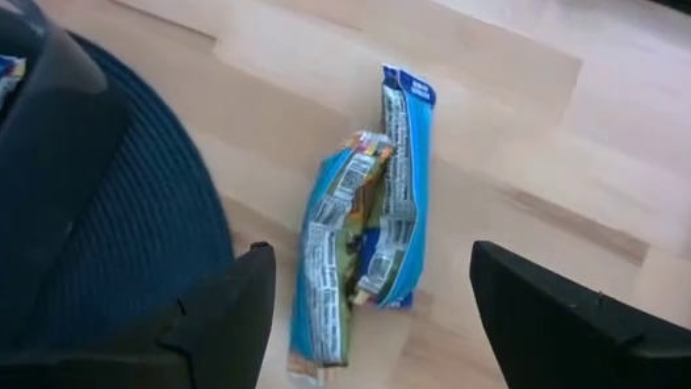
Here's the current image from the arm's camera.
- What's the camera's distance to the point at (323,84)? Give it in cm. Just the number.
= 25
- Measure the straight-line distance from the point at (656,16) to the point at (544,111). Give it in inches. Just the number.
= 4
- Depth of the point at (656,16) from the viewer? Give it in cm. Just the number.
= 25
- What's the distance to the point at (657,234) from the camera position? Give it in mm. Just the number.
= 233
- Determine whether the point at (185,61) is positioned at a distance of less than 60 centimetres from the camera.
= Yes.
